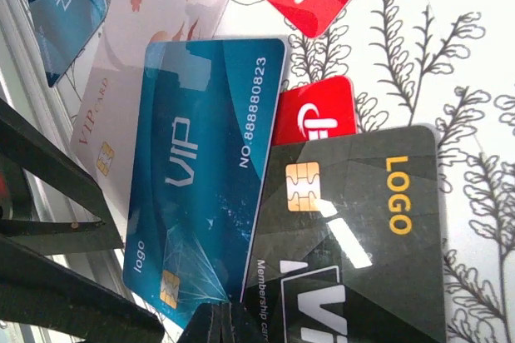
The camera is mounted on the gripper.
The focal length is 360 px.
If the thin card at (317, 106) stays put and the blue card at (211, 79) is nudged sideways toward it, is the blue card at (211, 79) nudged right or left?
right
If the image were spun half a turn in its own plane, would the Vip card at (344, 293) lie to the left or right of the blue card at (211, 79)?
left
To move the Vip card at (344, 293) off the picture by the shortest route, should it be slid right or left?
right
